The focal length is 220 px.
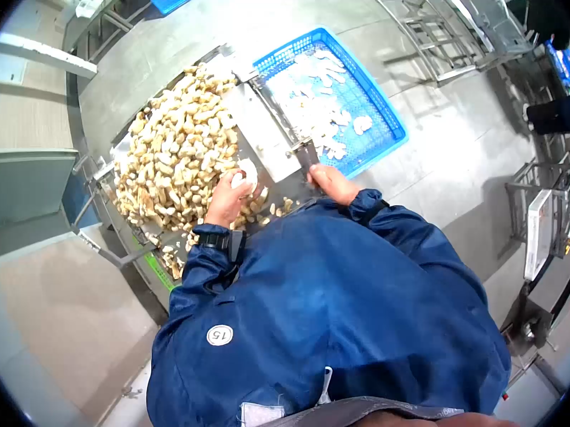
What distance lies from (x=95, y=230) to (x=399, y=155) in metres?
2.203

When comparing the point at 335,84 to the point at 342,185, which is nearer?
the point at 342,185

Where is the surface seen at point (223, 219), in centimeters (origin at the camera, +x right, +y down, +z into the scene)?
(-13.3, 1.4, 46.5)

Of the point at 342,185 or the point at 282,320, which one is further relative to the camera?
the point at 342,185

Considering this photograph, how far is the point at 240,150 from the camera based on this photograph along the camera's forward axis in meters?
0.592

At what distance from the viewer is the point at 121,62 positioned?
1.088 m

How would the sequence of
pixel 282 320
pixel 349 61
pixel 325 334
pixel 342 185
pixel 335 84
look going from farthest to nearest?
pixel 335 84 > pixel 349 61 > pixel 342 185 > pixel 282 320 > pixel 325 334

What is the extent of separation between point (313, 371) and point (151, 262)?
0.895 meters

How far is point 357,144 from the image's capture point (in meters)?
0.777

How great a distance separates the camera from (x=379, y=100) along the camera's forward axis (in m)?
0.704

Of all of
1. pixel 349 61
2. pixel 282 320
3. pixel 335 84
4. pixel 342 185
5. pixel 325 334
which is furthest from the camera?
pixel 335 84

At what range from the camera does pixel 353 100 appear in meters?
0.755

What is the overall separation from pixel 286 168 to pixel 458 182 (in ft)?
4.560

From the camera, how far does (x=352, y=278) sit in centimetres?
21.1

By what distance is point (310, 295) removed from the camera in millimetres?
213

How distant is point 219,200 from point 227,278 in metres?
0.169

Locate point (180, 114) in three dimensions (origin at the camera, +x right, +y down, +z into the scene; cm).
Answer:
(-28.2, -26.4, 49.8)

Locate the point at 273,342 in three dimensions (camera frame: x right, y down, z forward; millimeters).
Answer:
(-12, 126, 187)

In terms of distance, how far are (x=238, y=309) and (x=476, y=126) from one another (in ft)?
6.671

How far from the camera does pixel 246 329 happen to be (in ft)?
0.684

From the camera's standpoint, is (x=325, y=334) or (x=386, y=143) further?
(x=386, y=143)

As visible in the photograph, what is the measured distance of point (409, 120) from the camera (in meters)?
1.216

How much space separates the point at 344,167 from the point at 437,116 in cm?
108.2
